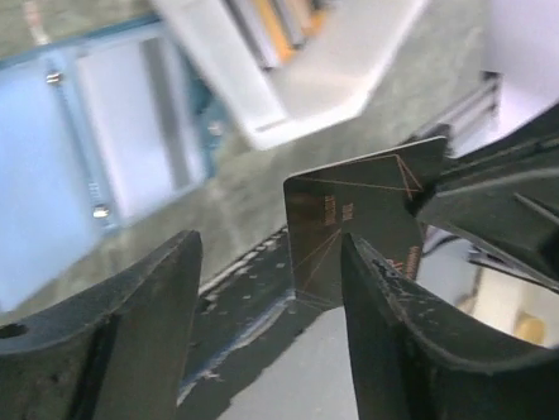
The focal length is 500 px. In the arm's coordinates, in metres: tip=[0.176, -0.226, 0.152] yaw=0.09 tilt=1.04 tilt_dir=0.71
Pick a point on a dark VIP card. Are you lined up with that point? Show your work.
Dark VIP card: pixel (362, 196)
Where the gripper would land, going straight down: (58, 163)
Error right in the image ~ 0.027 m
Error up in the image ~ 0.009 m, after correcting for the viewing angle (in raw pixels, the point is below the landing spot)
Image right, in the arm's axes = (cos(yaw), sin(yaw)) = (cos(0.09), sin(0.09)) = (0.996, 0.090)
Image up, in the arm's axes = (-sin(yaw), cos(yaw)) = (-0.090, 0.996)
Move = error right * image right + error up * image up = 0.027 * (0.996, 0.090) + 0.009 * (-0.090, 0.996) = (0.026, 0.011) m
New position = tip + move = (0.176, -0.226) + (0.026, 0.011) = (0.202, -0.215) m
Length of the move = sqrt(0.026**2 + 0.011**2) = 0.028 m
Lined up (within 0.02 m)? 0.028 >= 0.02, so no
